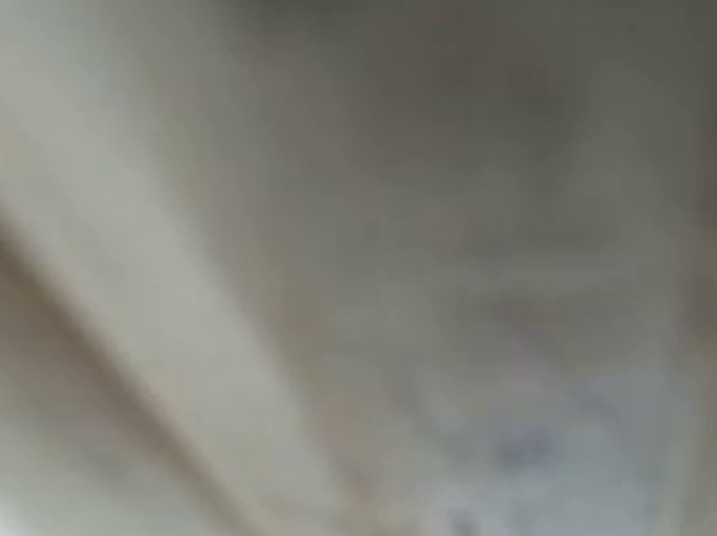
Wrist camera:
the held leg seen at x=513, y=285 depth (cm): 4.1
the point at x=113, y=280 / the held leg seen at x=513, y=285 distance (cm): 2.0
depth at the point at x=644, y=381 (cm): 4.3
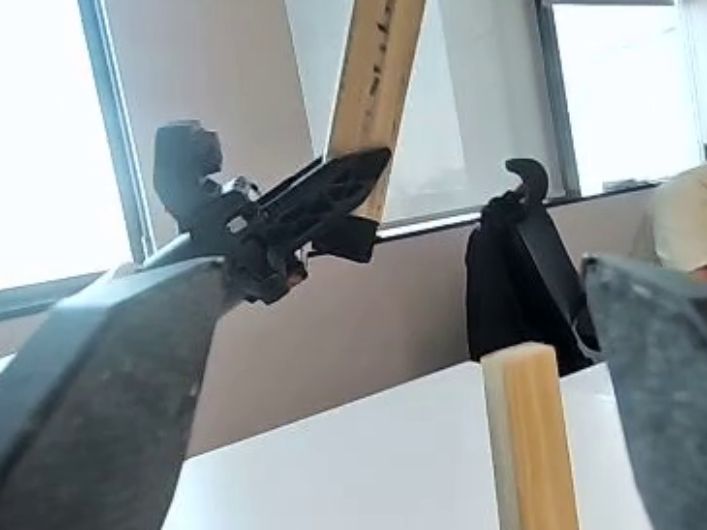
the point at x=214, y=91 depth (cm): 151.0
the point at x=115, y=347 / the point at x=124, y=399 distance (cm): 0.7
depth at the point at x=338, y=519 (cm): 59.8
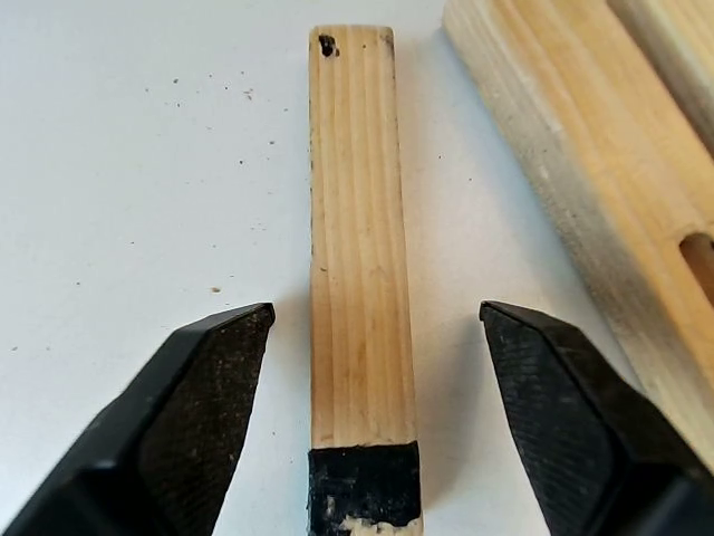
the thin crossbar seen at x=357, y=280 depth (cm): 9.3
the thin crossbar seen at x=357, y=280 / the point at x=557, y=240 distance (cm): 6.9
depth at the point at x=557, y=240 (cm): 11.1
